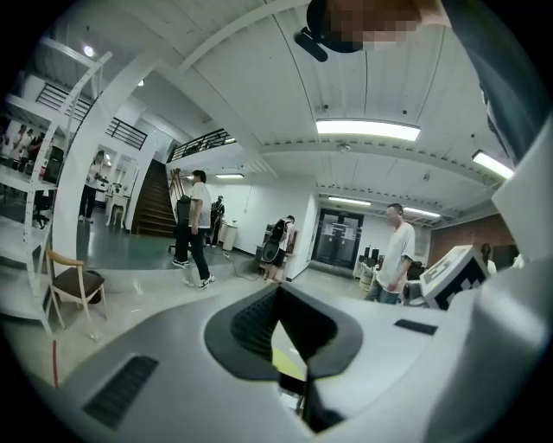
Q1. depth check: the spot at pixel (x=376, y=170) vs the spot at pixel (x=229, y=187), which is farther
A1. The spot at pixel (x=229, y=187)

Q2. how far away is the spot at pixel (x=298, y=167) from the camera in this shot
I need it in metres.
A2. 2.98 m

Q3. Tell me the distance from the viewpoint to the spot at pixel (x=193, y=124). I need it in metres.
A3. 4.32 m

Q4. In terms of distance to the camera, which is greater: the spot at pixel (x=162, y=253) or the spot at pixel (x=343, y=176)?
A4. The spot at pixel (x=343, y=176)

